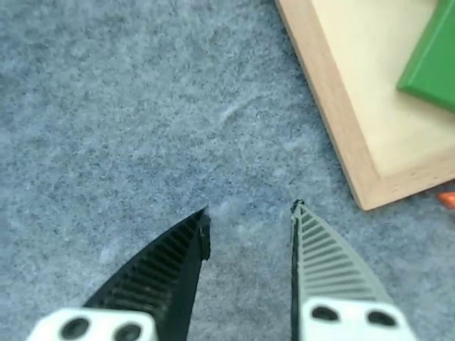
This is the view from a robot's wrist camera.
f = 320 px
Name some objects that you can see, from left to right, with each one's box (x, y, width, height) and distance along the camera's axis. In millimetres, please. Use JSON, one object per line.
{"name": "wooden tray", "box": [277, 0, 178, 210], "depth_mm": 120}
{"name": "green block", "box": [397, 0, 58, 112], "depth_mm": 109}
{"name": "orange object", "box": [438, 192, 17, 18], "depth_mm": 120}

